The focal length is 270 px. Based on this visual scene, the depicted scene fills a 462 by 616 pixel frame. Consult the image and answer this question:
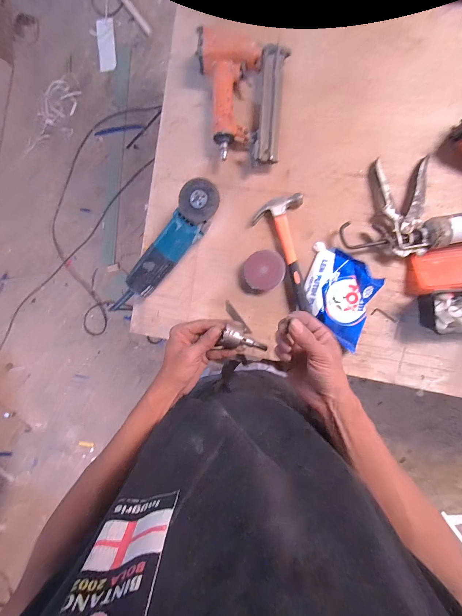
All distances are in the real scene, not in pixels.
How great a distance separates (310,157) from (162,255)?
35.2cm

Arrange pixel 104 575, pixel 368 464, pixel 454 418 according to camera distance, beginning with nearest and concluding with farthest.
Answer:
pixel 104 575
pixel 368 464
pixel 454 418

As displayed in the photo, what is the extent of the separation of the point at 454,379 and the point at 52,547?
0.691m

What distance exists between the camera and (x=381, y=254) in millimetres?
539

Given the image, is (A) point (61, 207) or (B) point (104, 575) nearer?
(B) point (104, 575)

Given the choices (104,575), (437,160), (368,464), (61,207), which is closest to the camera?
(104,575)

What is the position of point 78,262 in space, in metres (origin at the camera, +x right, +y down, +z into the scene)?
(-0.783, -0.234, 1.408)

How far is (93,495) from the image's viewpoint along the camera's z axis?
344 mm

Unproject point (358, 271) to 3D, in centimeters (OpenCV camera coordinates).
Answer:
(24.7, -7.0, 53.0)

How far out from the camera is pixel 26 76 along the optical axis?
128.6 centimetres

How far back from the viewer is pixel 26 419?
4.927 feet

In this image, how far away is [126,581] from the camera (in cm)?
18.6

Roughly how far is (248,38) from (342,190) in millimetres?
325

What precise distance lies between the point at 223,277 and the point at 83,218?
3.886ft

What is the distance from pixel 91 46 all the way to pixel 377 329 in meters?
1.741

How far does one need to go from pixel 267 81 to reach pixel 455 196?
0.413 meters

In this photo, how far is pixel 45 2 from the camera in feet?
4.128

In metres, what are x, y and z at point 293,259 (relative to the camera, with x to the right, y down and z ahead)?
(0.124, -0.096, 0.542)

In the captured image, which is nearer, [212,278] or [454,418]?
[212,278]

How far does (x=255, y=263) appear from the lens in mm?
544

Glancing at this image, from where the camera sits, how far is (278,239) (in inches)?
22.14

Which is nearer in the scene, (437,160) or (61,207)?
(437,160)

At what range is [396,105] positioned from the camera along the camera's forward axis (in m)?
0.515
